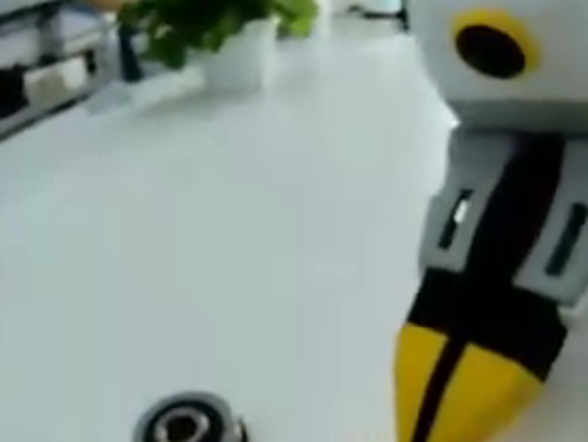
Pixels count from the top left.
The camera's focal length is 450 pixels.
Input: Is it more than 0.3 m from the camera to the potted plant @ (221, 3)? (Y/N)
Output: Y.
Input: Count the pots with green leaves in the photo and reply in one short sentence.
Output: There is one pot with green leaves.
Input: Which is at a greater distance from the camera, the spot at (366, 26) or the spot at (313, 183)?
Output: spot at (366, 26)
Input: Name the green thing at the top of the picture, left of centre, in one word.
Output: Plant
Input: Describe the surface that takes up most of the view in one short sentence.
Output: It is a smooth white surface, like a tabletop.
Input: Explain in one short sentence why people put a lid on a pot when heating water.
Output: A lid keeps the heat in, so the water boils faster.
